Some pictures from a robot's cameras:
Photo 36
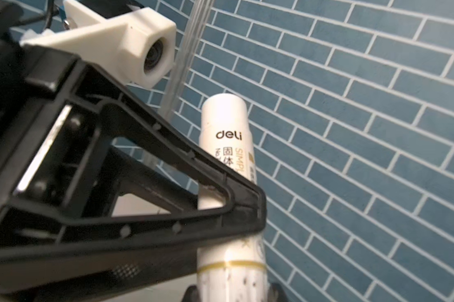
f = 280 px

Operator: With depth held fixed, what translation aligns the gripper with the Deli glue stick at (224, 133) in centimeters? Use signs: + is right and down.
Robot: (-0.1, -3.6)
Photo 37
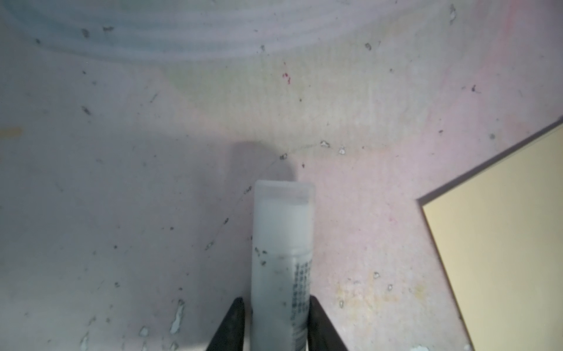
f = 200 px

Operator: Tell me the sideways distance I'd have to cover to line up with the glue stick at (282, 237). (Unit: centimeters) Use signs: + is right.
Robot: 0.4
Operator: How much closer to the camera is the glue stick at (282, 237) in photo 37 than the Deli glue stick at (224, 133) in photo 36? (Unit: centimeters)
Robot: 4.6
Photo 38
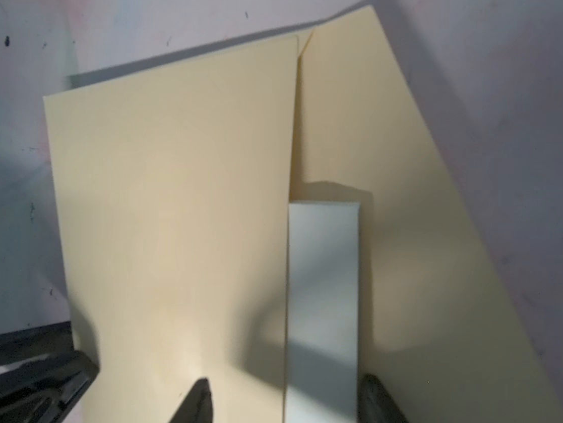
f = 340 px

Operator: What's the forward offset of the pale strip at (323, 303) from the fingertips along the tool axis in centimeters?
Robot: 0.9
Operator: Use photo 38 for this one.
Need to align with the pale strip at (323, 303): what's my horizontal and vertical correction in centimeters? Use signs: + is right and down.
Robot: (1.3, -2.3)
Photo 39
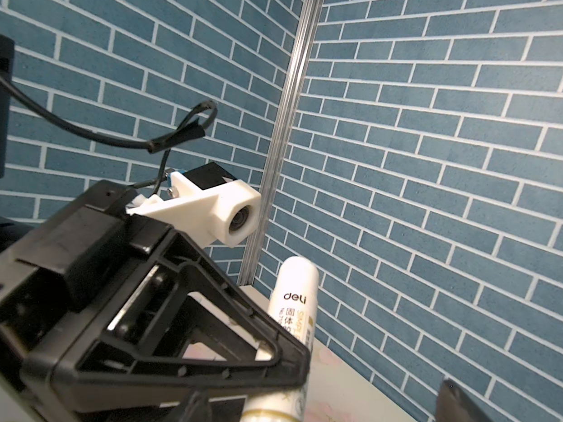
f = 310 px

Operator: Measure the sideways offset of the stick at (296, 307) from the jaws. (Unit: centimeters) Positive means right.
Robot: -0.9
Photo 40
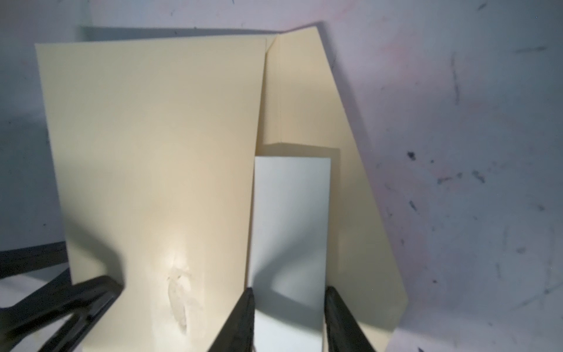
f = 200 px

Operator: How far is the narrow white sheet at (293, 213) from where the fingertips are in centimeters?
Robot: 3.8
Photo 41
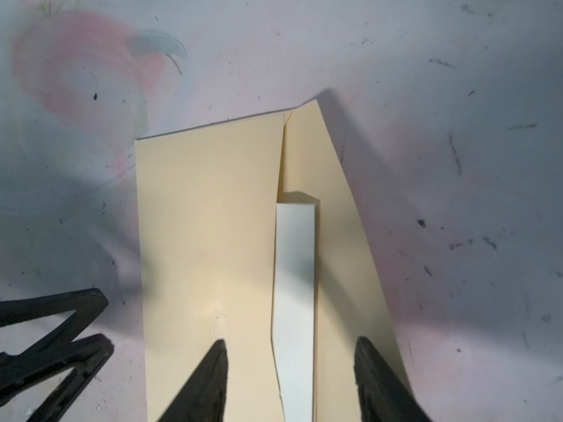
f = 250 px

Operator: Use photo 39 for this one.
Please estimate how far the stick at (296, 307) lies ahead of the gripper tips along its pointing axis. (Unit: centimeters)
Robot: 5.4
